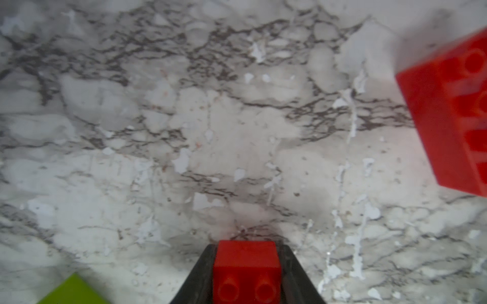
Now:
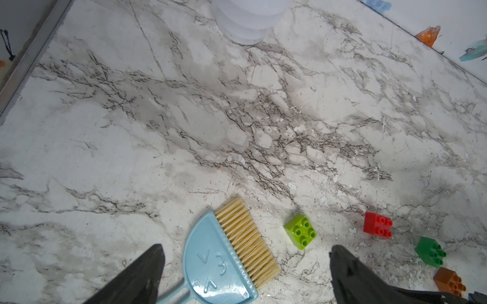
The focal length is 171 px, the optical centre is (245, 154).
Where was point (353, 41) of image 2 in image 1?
out of view
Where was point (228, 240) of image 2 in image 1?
out of view
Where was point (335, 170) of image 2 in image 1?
[179, 135]
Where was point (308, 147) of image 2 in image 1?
[73, 78]
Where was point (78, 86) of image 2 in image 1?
out of view
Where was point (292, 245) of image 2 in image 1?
out of view
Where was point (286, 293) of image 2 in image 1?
out of view
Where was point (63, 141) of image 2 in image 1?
out of view
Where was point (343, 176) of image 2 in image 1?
[209, 147]
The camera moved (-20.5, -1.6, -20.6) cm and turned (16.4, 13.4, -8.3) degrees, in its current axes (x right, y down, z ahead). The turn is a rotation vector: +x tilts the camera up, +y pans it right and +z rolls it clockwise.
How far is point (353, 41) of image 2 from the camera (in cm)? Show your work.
Match in image 1: out of view, so can't triangulate
Estimated depth ~ 33.8 cm
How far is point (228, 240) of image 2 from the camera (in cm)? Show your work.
Match in image 1: out of view, so can't triangulate
Estimated depth ~ 22.0 cm
